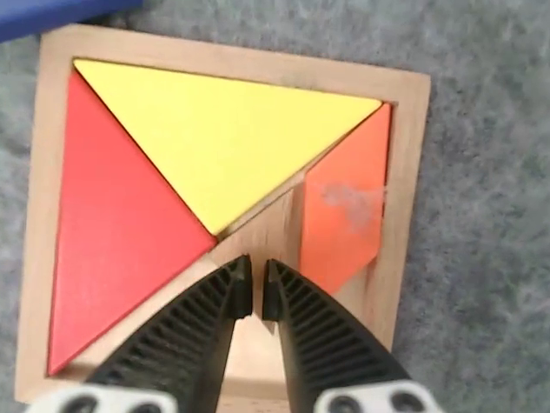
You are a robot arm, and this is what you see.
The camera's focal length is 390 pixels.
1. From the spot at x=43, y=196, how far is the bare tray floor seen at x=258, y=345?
86 mm
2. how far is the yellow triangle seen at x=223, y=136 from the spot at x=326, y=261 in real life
53 mm
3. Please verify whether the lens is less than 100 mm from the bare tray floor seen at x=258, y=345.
No
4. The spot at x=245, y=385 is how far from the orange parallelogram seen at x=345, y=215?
69 mm
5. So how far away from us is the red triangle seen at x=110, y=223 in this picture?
125 mm
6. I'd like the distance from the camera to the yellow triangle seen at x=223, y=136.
125 mm
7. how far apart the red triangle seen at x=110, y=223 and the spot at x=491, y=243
129 mm
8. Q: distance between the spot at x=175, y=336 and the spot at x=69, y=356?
60 mm
